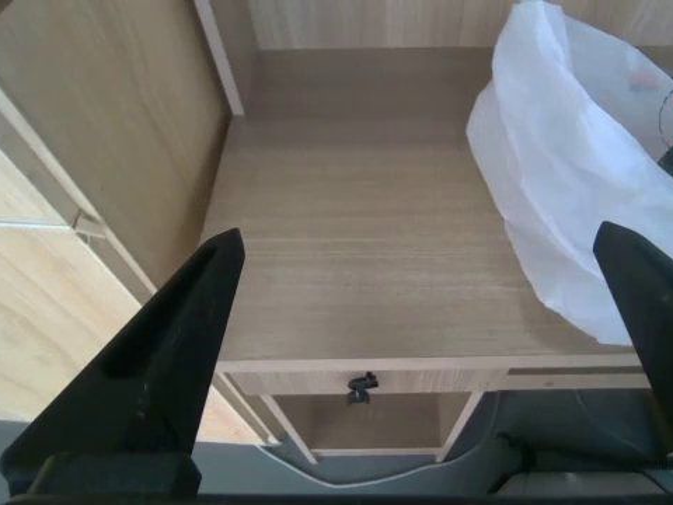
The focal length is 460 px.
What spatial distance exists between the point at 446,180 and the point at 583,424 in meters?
0.83

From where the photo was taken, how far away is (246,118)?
593 millimetres

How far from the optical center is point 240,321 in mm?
431

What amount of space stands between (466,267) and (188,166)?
1.044 feet

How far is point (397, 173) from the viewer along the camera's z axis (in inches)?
20.65

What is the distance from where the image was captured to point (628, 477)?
950 millimetres

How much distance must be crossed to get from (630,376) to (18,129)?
58.8 cm

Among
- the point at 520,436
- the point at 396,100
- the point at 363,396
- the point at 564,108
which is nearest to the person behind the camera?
the point at 564,108

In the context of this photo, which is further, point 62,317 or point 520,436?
point 520,436

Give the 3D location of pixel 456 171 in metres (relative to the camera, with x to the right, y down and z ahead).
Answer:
(0.139, -0.092, 0.521)

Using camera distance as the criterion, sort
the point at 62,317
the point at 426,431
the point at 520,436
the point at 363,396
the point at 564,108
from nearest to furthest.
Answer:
the point at 564,108 → the point at 363,396 → the point at 62,317 → the point at 426,431 → the point at 520,436

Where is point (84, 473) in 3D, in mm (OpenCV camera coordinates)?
(-35, 31, 67)

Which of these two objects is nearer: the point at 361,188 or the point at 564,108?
the point at 564,108

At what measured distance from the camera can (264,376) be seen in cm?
46.8

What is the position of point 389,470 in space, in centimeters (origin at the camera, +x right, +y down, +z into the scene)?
(11.8, 48.0, 99.7)

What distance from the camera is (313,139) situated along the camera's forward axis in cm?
56.5

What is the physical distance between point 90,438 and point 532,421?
1139mm

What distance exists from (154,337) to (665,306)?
4.18 inches

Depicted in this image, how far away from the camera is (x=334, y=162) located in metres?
0.54

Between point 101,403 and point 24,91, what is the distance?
0.993 feet

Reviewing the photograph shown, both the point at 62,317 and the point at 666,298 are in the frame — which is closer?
the point at 666,298

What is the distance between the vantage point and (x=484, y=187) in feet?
1.66

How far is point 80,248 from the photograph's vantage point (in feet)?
1.29
